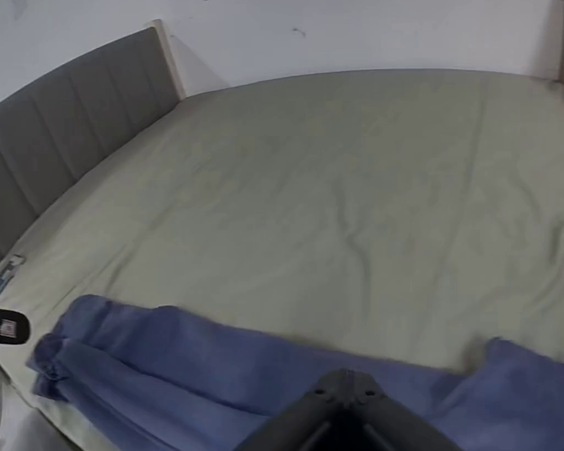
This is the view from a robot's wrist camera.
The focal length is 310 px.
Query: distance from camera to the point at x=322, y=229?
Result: It's 0.39 m away.
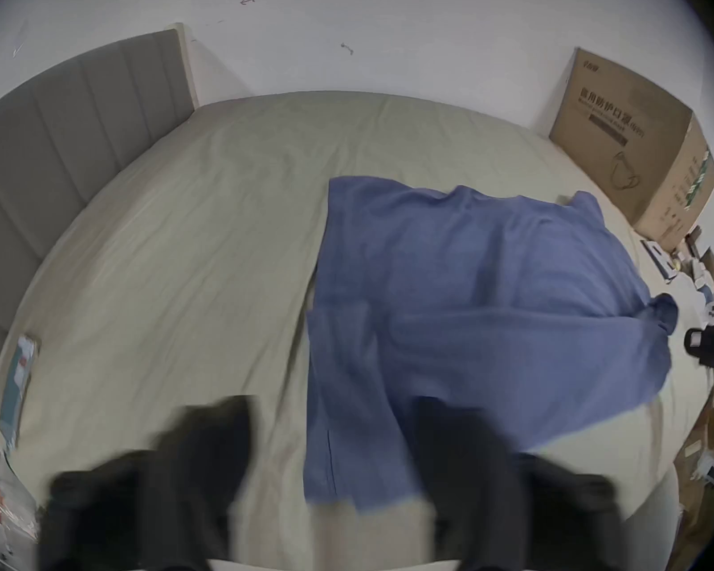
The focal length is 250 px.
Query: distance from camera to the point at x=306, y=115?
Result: It's 0.53 m away.
